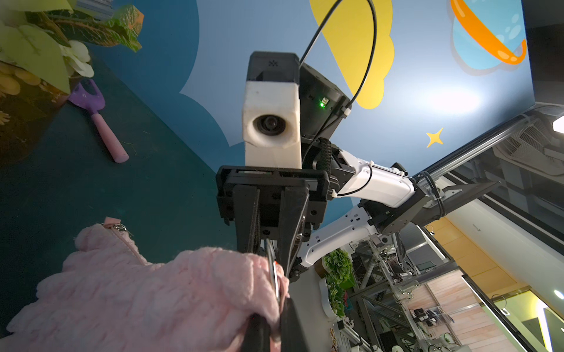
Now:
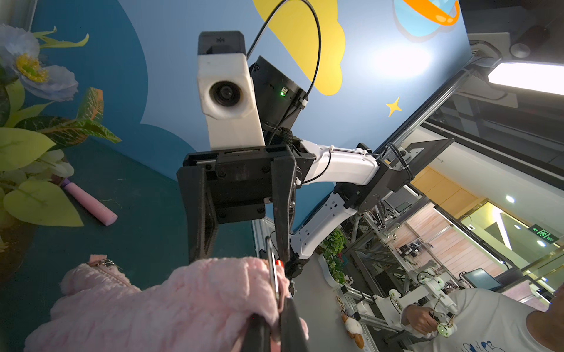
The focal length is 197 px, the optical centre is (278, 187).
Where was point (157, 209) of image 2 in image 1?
[169, 169]
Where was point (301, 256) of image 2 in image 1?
[304, 262]
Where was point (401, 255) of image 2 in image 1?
[414, 319]
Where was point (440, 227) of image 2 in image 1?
[466, 301]
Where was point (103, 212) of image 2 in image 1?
[116, 148]
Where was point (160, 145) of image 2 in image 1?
[191, 116]
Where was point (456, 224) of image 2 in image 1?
[487, 303]
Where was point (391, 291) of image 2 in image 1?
[395, 347]
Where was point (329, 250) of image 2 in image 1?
[333, 276]
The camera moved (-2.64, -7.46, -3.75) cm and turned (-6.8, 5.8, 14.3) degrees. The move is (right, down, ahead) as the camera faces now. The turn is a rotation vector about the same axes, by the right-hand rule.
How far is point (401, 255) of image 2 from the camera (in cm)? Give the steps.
Match in image 1: (414, 319)
Lens distortion: small, but non-square pixels can throw off triangulation
Depth by eye ≈ 198.6 cm
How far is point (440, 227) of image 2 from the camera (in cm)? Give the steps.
Match in image 1: (466, 301)
Lens distortion: small, but non-square pixels can throw off triangulation
Depth by eye ≈ 201.1 cm
